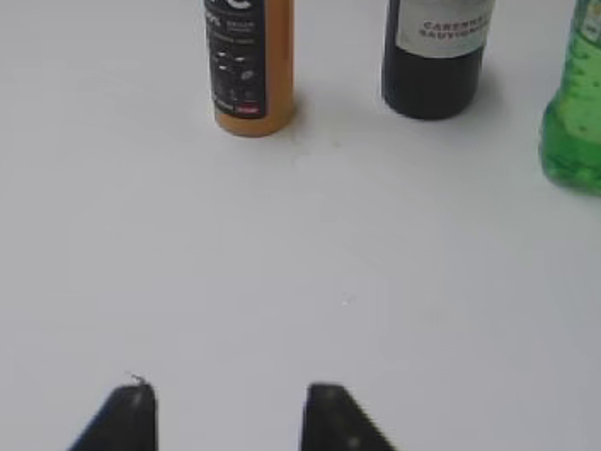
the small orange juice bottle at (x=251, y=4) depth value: 46 cm
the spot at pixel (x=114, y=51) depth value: 59 cm
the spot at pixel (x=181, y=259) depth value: 46 cm
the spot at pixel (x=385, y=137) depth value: 54 cm
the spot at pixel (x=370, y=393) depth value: 40 cm
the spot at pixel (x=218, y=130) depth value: 54 cm
